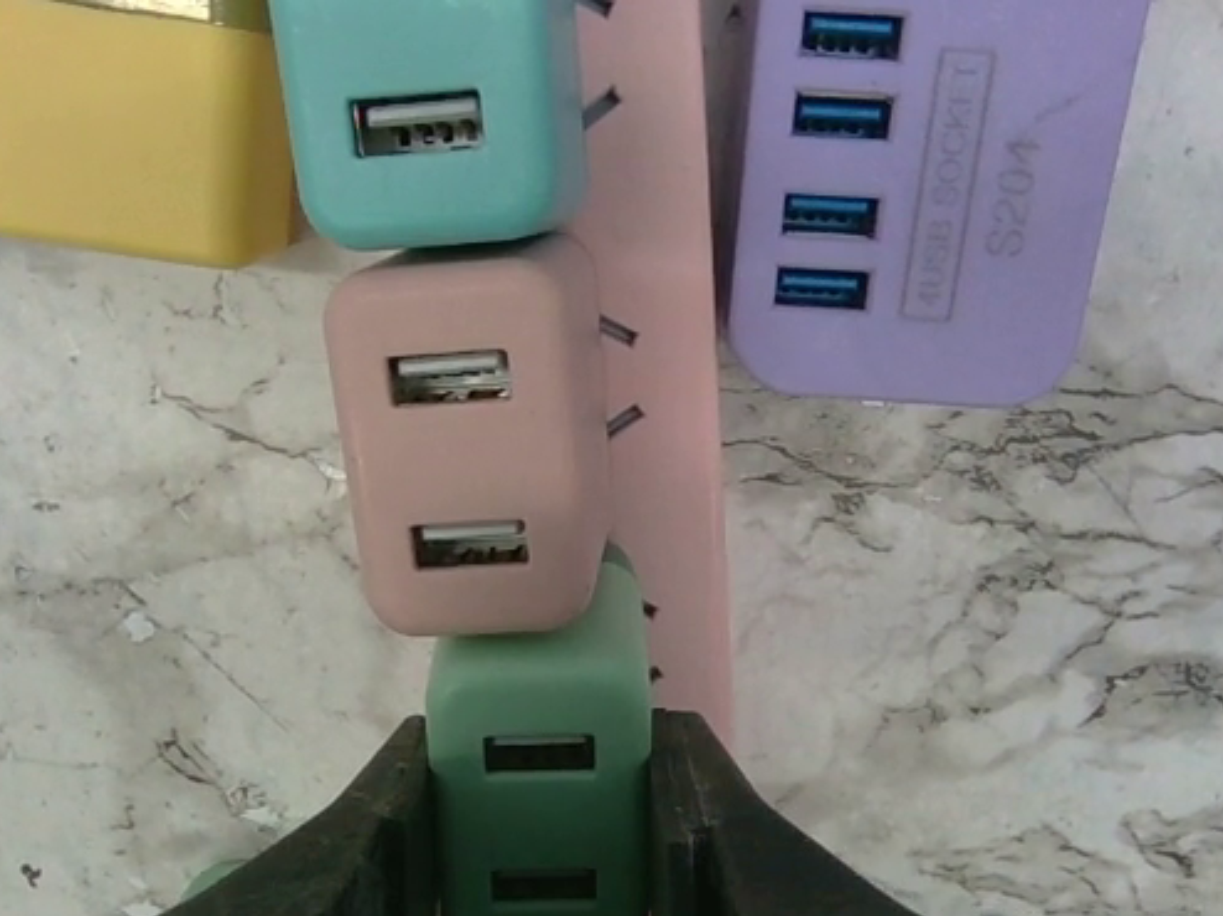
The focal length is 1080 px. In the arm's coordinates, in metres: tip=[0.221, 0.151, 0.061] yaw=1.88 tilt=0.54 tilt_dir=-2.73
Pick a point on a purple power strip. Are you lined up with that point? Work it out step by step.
Purple power strip: pixel (934, 105)
Going straight down, the gripper lands at: (555, 733)
Error right in the picture ~ 0.048 m
Error up in the picture ~ 0.081 m
Picture right, in the arm's axes = (cos(yaw), sin(yaw)) = (cos(1.88), sin(1.88)) = (-0.304, 0.953)
Picture up, in the arm's axes = (-sin(yaw), cos(yaw)) = (-0.953, -0.304)
Move = error right * picture right + error up * picture up = 0.048 * (-0.304, 0.953) + 0.081 * (-0.953, -0.304) = (-0.092, 0.021) m
Goal = tip + move = (0.221, 0.151) + (-0.092, 0.021) = (0.129, 0.172) m
Length of the move = sqrt((-0.092)**2 + 0.021**2) = 0.094 m
Lined up (within 0.02 m)? 0.094 >= 0.02, so no
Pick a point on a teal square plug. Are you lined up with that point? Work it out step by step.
Teal square plug: pixel (432, 85)
Going straight down, the gripper lands at: (555, 733)
Error right in the picture ~ -0.008 m
Error up in the picture ~ 0.079 m
Picture right, in the arm's axes = (cos(yaw), sin(yaw)) = (cos(1.88), sin(1.88)) = (-0.304, 0.953)
Picture up, in the arm's axes = (-sin(yaw), cos(yaw)) = (-0.953, -0.304)
Move = error right * picture right + error up * picture up = -0.008 * (-0.304, 0.953) + 0.079 * (-0.953, -0.304) = (-0.073, -0.032) m
Goal = tip + move = (0.221, 0.151) + (-0.073, -0.032) = (0.148, 0.119) m
Length of the move = sqrt((-0.073)**2 + (-0.032)**2) = 0.080 m
Lined up (within 0.02 m)? 0.080 >= 0.02, so no
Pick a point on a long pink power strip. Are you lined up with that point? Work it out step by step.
Long pink power strip: pixel (644, 229)
Going straight down, the gripper lands at: (555, 733)
Error right in the picture ~ 0.011 m
Error up in the picture ~ 0.067 m
Picture right, in the arm's axes = (cos(yaw), sin(yaw)) = (cos(1.88), sin(1.88)) = (-0.304, 0.953)
Picture up, in the arm's axes = (-sin(yaw), cos(yaw)) = (-0.953, -0.304)
Move = error right * picture right + error up * picture up = 0.011 * (-0.304, 0.953) + 0.067 * (-0.953, -0.304) = (-0.067, -0.010) m
Goal = tip + move = (0.221, 0.151) + (-0.067, -0.010) = (0.154, 0.141) m
Length of the move = sqrt((-0.067)**2 + (-0.010)**2) = 0.068 m
Lined up (within 0.02 m)? 0.068 >= 0.02, so no
